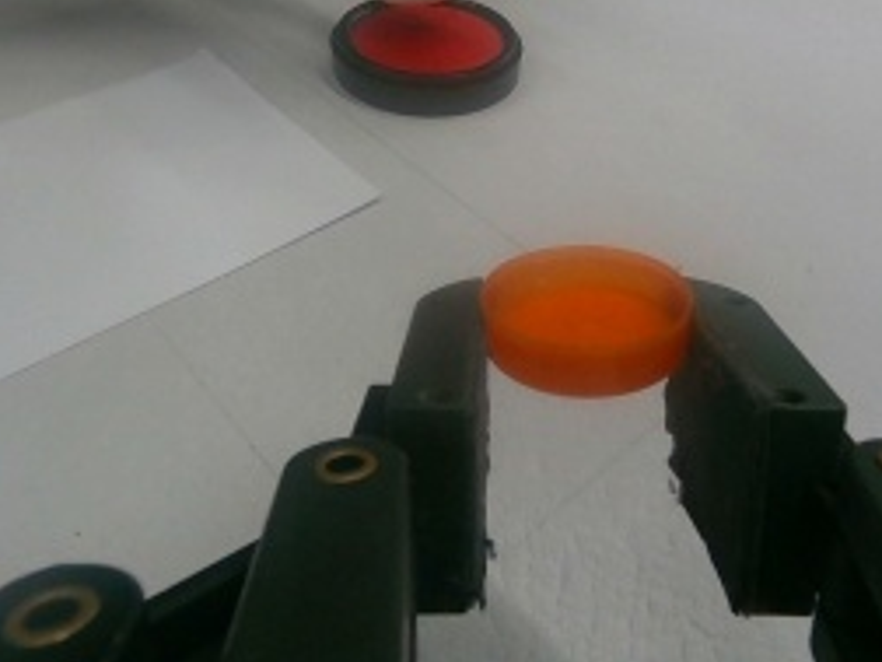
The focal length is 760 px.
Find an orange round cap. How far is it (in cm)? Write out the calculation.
Position in the image: (586, 313)
Endpoints: (488, 322), (691, 322)
Size in pixels = 691 - 488 = 203 px
Physical size ~ 2.2 cm
Distance = focal length * physical size / size in pixels = 760 * 2.2 / 203 = 8.2 cm
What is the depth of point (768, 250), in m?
0.226
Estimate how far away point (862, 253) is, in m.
0.229
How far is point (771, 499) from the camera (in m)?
0.068
